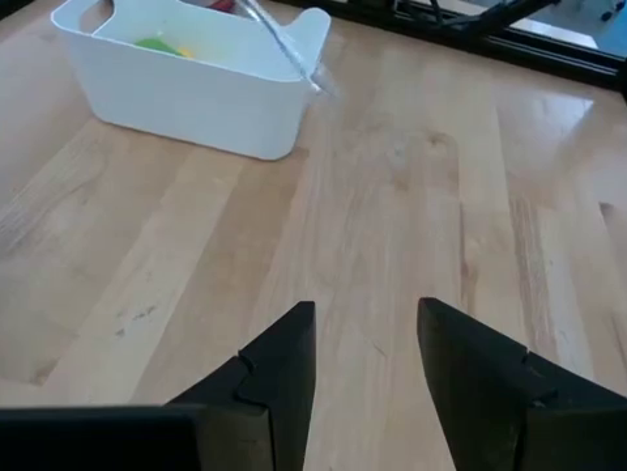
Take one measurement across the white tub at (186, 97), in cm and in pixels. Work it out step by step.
Real size ≈ 18.1 cm
Edges: (70, 56), (315, 86)
Size in pixels = sqrt((315 - 70)^2 + (86 - 56)^2) = 247 px
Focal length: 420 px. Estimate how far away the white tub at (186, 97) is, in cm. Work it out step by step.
Depth = focal length * real size / size in pixels = 420 * 18.1 / 247 = 30.8 cm
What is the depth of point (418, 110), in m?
0.456
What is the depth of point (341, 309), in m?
0.285
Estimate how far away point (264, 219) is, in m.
0.324
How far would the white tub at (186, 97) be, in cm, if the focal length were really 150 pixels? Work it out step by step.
Depth = focal length * real size / size in pixels = 150 * 18.1 / 247 = 11.0 cm
